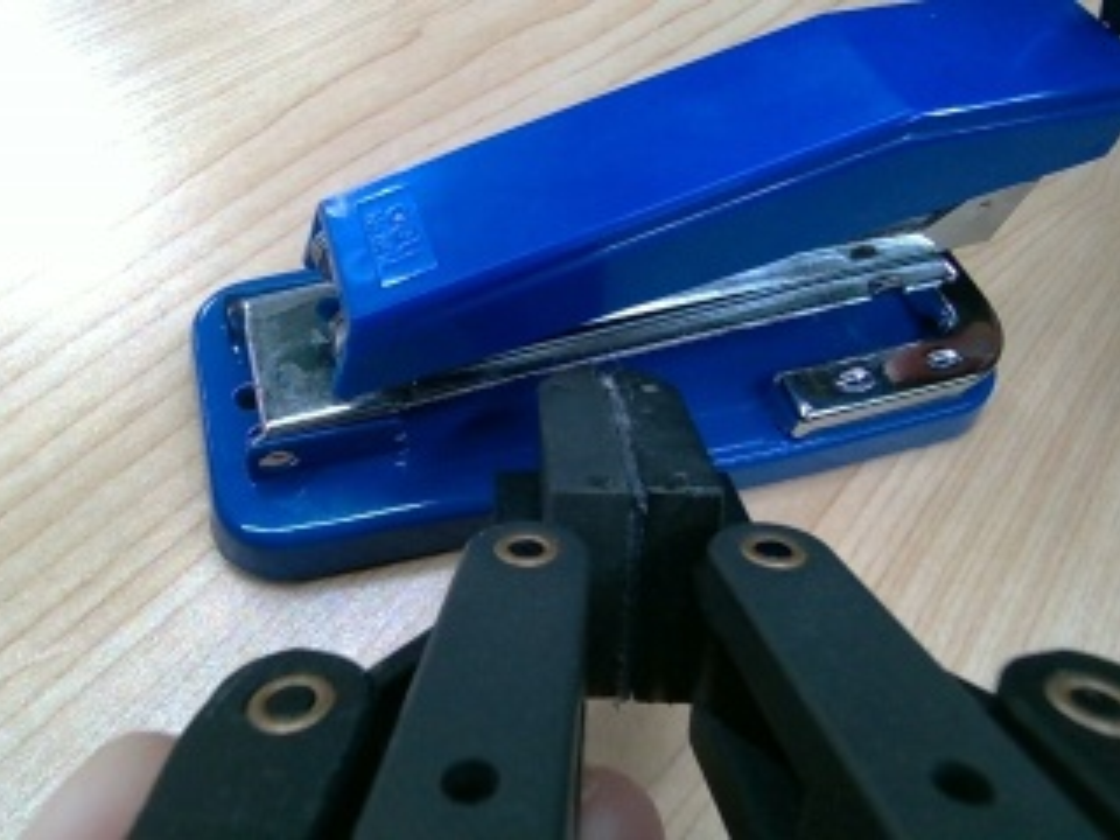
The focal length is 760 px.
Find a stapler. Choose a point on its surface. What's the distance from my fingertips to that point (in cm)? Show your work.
Where the fingertips would meet: pixel (593, 434), depth ≈ 11.2 cm
Stapler: pixel (624, 264), depth ≈ 9.2 cm
Ahead = object depth - fingertip depth = 9.2 - 11.2 = -2.0 cm
Right of the fingertips ≈ 0.2 cm
Down from the fingertips ≈ -2.1 cm
Distance = sqrt(ahead^2 + right^2 + down^2) = sqrt((-2.0)^2 + 0.2^2 + (-2.1)^2) = 2.9 cm
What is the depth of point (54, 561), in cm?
10.6
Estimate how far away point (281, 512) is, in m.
0.102
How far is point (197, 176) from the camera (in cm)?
15.0
